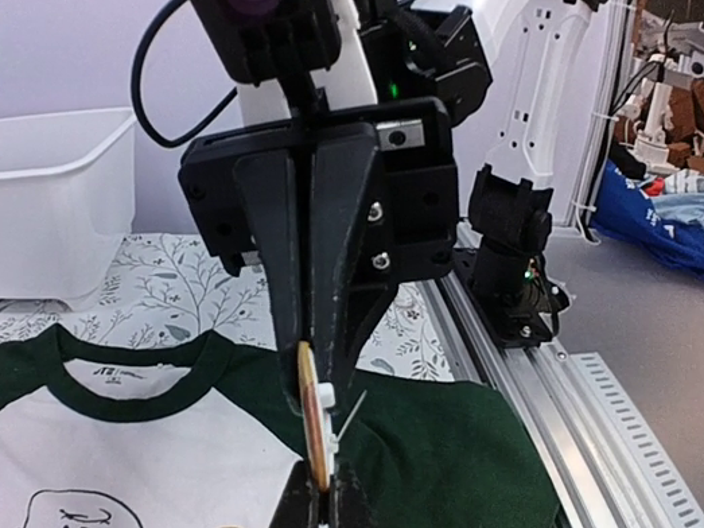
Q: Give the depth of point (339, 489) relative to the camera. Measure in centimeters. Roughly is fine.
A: 8 centimeters
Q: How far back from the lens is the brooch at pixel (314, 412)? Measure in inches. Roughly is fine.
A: 4 inches
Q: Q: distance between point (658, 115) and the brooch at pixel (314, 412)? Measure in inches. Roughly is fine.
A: 55 inches
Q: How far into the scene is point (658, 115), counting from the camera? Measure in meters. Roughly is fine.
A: 1.07 meters
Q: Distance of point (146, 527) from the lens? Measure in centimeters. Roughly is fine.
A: 24 centimeters
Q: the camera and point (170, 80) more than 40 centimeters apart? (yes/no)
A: yes
